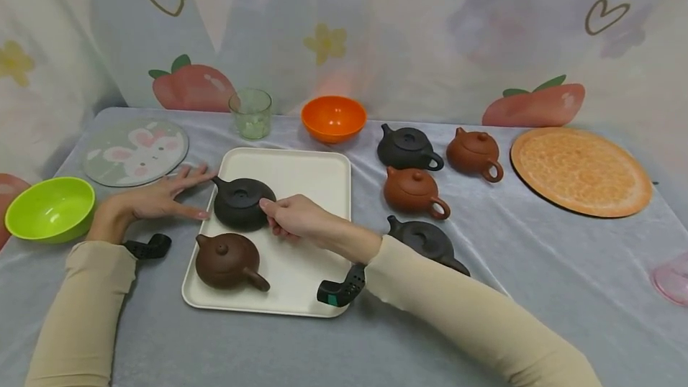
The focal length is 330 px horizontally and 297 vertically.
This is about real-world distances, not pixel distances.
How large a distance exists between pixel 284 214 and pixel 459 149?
1.079 ft

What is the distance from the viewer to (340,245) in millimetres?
377

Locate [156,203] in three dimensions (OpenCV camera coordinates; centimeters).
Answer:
(-25.4, 1.6, 43.0)

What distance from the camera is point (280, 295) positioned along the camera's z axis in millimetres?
423

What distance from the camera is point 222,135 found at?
1.948 feet

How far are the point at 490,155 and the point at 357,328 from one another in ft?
1.178

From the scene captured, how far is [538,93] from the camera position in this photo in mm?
612

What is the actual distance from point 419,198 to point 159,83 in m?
0.507

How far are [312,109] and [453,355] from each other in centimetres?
45.1

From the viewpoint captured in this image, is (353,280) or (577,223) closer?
(353,280)

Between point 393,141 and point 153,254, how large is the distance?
1.348 feet

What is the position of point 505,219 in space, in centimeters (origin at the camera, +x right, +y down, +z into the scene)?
(24.2, 4.3, 54.1)

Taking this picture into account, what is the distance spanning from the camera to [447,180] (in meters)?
0.577

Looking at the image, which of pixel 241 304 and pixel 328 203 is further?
pixel 328 203

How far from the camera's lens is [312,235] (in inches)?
15.49

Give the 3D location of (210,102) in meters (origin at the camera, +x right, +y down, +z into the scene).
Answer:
(-0.253, -0.194, 0.615)

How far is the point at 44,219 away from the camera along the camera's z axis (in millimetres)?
439

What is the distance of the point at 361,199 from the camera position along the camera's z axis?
0.531 meters

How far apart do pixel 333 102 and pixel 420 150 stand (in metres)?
0.181

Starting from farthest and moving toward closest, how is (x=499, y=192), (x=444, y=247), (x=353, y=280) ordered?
1. (x=499, y=192)
2. (x=444, y=247)
3. (x=353, y=280)

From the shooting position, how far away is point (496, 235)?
51.9cm

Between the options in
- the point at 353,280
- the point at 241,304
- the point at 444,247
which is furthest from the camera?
the point at 444,247
